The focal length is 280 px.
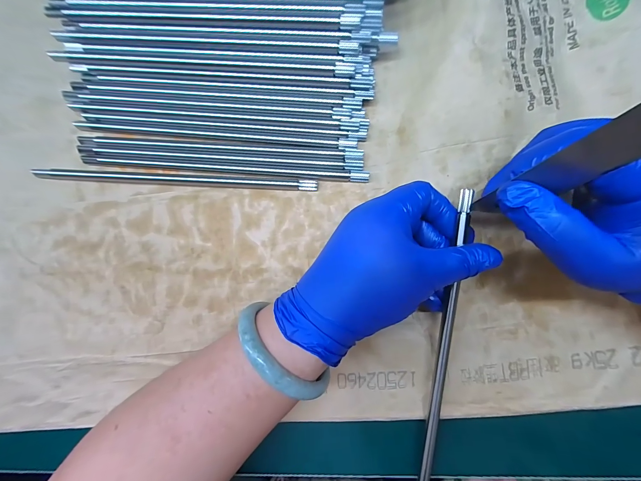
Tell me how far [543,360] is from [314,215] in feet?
0.615

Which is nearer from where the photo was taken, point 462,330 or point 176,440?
point 176,440

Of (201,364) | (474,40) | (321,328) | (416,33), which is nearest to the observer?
(321,328)

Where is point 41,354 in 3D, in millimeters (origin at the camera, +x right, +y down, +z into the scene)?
(-225, 92, 227)

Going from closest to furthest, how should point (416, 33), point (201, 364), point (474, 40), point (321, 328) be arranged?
point (321, 328) → point (201, 364) → point (474, 40) → point (416, 33)

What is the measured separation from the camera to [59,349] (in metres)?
0.227

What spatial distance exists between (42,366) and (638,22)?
49.2 centimetres

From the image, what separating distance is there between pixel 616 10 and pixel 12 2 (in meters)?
0.490

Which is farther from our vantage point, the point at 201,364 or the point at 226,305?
the point at 226,305

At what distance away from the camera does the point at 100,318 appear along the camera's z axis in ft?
0.738

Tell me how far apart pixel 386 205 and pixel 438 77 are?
0.107 m

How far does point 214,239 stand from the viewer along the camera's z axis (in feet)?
0.737

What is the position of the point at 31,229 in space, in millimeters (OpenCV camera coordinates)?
(-238, -9, 232)

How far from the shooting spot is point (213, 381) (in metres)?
0.153

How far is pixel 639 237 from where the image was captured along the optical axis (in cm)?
12.2

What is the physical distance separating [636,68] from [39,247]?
45.1cm

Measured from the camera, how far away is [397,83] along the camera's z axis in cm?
21.4

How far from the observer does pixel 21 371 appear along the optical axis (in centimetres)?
22.7

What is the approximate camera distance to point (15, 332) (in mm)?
234

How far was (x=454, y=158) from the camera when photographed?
192mm

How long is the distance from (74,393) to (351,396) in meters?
0.222

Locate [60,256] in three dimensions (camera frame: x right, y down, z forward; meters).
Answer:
(-0.209, 0.013, 0.227)
